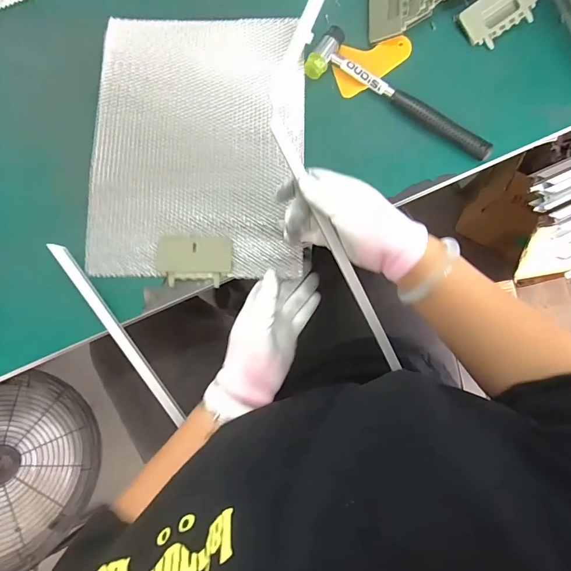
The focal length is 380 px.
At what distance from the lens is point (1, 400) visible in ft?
2.913

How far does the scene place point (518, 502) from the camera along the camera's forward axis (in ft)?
0.720

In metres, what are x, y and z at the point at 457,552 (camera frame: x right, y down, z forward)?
(0.094, 0.146, 0.209)

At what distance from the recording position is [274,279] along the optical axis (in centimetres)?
39.8

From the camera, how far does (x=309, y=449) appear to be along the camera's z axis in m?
0.286

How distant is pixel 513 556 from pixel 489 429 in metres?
0.082

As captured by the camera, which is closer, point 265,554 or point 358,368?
point 265,554

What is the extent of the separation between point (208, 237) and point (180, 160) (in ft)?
0.337

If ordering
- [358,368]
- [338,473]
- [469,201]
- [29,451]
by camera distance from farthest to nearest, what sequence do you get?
[469,201] → [29,451] → [358,368] → [338,473]

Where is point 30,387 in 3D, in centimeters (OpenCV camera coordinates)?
(-62.4, 24.8, 93.6)

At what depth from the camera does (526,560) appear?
194mm

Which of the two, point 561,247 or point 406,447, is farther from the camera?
point 561,247

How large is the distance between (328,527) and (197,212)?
346 mm

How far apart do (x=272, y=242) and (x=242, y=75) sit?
0.710 feet

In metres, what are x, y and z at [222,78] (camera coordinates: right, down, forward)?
(-0.079, -0.258, 0.478)

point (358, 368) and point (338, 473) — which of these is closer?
point (338, 473)

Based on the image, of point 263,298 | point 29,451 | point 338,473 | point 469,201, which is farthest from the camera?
point 469,201

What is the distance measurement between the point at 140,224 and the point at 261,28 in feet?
0.948

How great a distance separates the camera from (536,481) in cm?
23.1

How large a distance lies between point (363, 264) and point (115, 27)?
427mm

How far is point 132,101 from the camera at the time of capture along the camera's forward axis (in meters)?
0.464

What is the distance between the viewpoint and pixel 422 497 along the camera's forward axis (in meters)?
0.235

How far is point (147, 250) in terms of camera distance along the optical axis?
449mm
